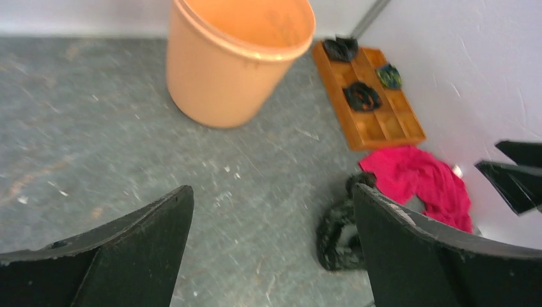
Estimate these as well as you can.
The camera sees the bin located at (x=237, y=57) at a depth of 38.7 centimetres.
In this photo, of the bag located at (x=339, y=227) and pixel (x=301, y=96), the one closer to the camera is the bag located at (x=339, y=227).
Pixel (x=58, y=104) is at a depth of 47.6 centimetres.
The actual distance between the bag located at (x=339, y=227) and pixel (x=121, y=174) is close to 41.8 centimetres.
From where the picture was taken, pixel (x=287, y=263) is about 51.6 centimetres away.
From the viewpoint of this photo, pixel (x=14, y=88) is 46.0 centimetres away.
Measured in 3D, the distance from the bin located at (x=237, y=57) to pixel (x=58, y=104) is 34.0 centimetres.
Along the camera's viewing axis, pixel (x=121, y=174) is 46.7 centimetres out.
